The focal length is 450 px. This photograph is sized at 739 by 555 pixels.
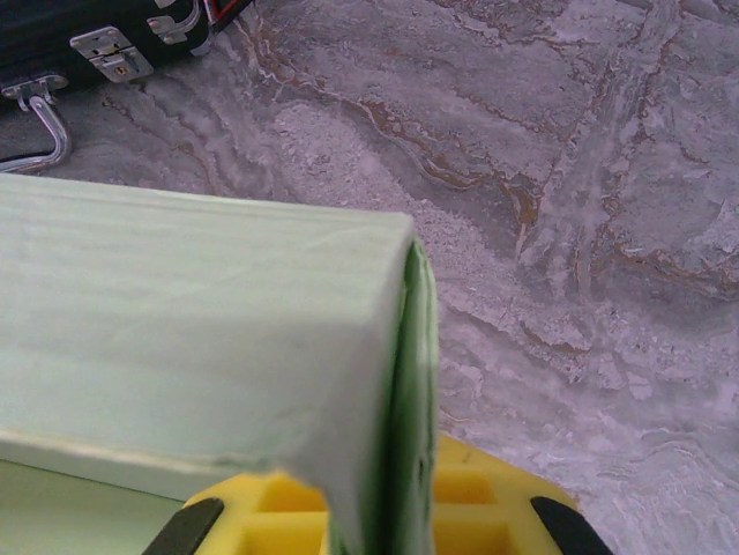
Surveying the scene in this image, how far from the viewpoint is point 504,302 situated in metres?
0.256

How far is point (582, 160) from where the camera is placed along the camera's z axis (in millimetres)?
263

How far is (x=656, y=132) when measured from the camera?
262mm

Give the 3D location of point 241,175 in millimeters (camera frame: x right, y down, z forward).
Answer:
(-78, -62, 273)

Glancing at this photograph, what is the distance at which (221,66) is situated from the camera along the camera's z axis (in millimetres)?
282

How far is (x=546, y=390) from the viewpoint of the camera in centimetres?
24.9

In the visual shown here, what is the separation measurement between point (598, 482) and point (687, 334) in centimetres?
9.5

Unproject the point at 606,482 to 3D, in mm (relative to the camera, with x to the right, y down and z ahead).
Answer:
(127, 110, 241)

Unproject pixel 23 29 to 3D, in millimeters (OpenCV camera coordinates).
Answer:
(-174, -125, 225)

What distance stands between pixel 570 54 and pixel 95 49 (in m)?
0.272

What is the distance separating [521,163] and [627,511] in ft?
0.656

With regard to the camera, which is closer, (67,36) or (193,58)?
(67,36)

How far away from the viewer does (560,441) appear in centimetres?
24.5

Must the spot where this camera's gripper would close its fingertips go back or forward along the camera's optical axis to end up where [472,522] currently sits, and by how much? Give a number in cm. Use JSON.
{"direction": "back", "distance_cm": 3.5}

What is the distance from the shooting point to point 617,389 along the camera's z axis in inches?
9.71

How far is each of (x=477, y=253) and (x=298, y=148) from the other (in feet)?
0.407

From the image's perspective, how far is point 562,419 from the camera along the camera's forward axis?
0.808 ft

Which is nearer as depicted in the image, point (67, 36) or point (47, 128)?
point (67, 36)

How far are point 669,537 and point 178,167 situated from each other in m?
0.346

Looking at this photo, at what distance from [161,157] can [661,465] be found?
1.107 feet

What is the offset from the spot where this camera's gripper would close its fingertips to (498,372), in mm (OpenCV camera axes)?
(70, 17, 158)

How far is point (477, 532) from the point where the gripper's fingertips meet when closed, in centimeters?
3.7

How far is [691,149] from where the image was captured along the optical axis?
260 mm

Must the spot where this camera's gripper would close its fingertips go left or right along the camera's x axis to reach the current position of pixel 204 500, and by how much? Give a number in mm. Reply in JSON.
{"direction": "left", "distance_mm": 25}

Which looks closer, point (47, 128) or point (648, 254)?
point (648, 254)
